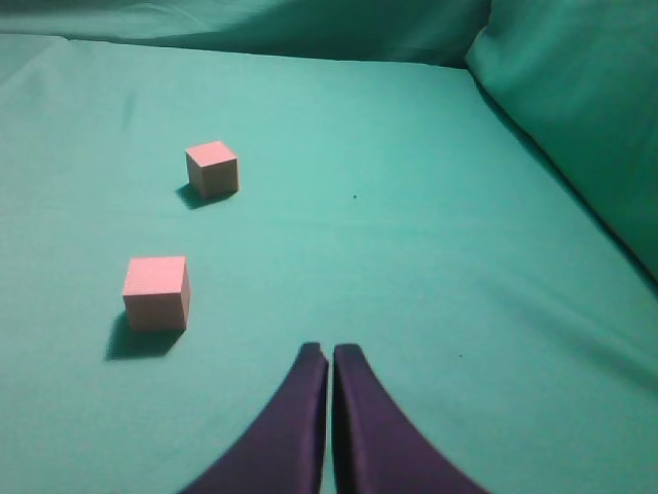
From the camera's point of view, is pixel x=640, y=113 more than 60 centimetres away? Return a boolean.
False
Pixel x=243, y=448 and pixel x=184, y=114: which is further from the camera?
pixel x=184, y=114
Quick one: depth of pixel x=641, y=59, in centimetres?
34.3
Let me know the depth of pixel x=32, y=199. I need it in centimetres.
36.4
